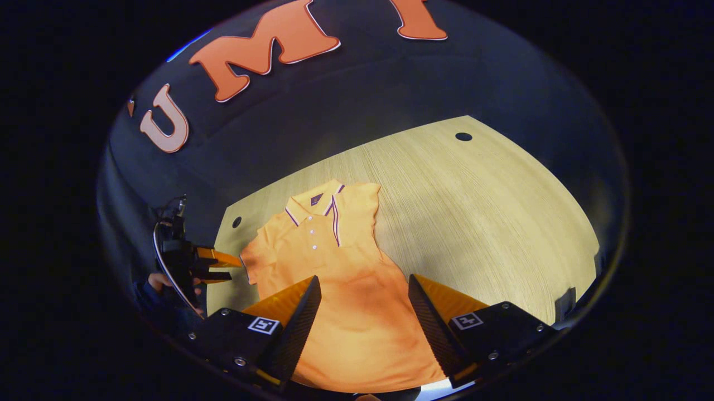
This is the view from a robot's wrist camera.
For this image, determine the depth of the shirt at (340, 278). ~11.2 inches
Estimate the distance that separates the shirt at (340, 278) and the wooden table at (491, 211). ~12.0 inches
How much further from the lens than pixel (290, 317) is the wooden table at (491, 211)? ~7.3 inches
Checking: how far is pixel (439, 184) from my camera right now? ~13.9 inches
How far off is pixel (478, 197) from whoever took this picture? ~11.6 inches
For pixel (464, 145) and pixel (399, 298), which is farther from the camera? pixel (464, 145)
